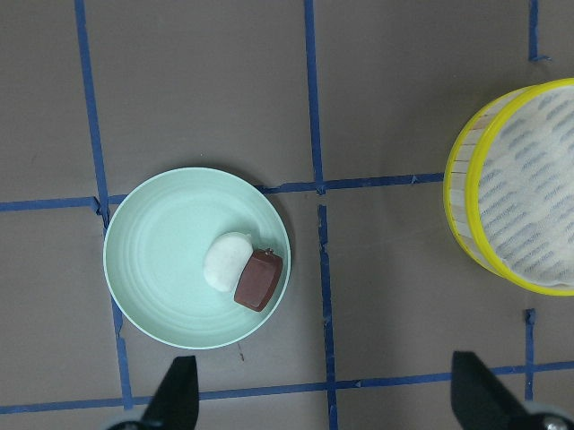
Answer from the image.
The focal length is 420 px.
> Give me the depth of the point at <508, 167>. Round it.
The point at <508, 167> sits about 0.44 m away.
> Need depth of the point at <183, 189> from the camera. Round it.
Somewhere near 0.46 m.
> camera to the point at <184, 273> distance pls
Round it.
Somewhere near 0.47 m.
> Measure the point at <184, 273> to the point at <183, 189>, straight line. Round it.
Approximately 0.10 m.
